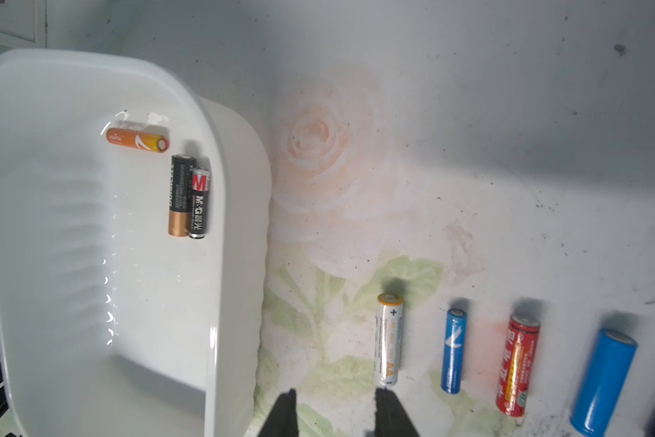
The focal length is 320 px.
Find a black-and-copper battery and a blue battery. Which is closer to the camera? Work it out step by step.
Black-and-copper battery: pixel (181, 161), depth ≈ 19.7 cm
Blue battery: pixel (616, 347), depth ≈ 14.4 cm
Compare the depths: 14.4 < 19.7
Answer: blue battery
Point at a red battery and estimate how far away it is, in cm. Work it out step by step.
Pixel: (522, 334)
Edges: (509, 415), (525, 315)
Span in the image = √((525 − 509)² + (415 − 315)²) = 101 px
True span ≈ 5.0 cm
Distance = focal length × true span / span in the image = 320 × 5.0 / 101 = 15.8 cm
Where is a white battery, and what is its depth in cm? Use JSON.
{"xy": [387, 300], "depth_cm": 17.6}
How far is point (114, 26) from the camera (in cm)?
21.6
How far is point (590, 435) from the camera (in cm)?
15.4
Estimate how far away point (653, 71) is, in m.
0.133
